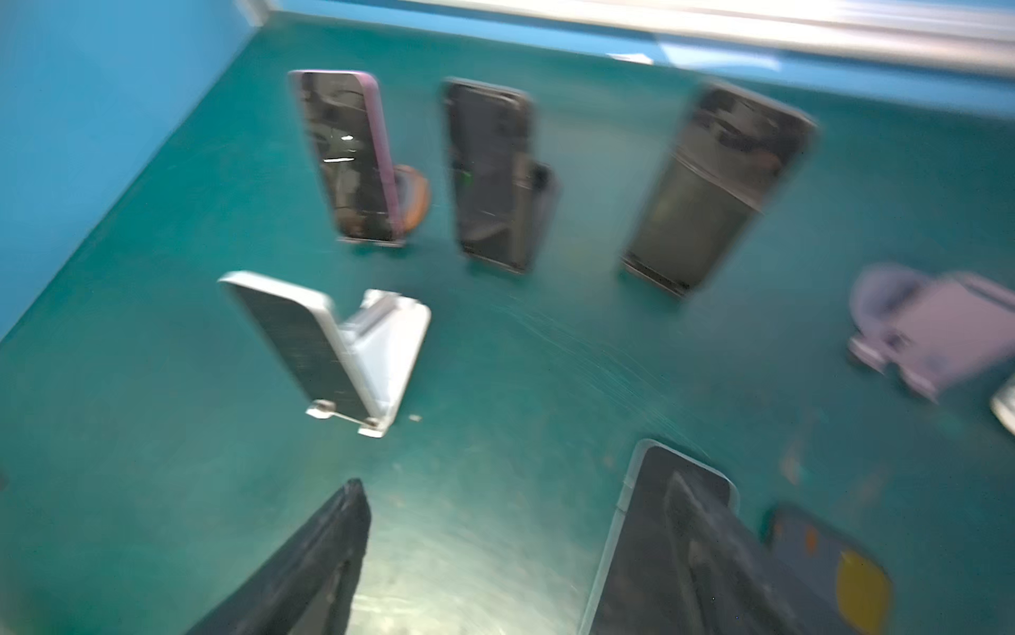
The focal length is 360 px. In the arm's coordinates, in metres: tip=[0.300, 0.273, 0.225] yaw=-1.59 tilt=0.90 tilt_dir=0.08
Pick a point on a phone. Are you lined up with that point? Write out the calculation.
Phone: at (340, 96)
Going straight down, the gripper lands at: (538, 492)
Error right in the image ≈ -0.149 m
Error up in the image ≈ 0.274 m
Image right, in the arm's axes = (cos(yaw), sin(yaw)) = (cos(-1.59), sin(-1.59)) = (-0.019, -1.000)
Image up, in the arm's axes = (-sin(yaw), cos(yaw)) = (1.000, -0.019)
Move = error right × image right + error up × image up = -0.149 × (-0.019, -1.000) + 0.274 × (1.000, -0.019) = (0.277, 0.144) m
Goal = tip + move = (0.300, 0.273) + (0.277, 0.144) = (0.577, 0.417) m
Length of the move = √(0.277² + 0.144²) = 0.312 m
Lined up (within 0.02 m)? 0.312 ≥ 0.02, so no
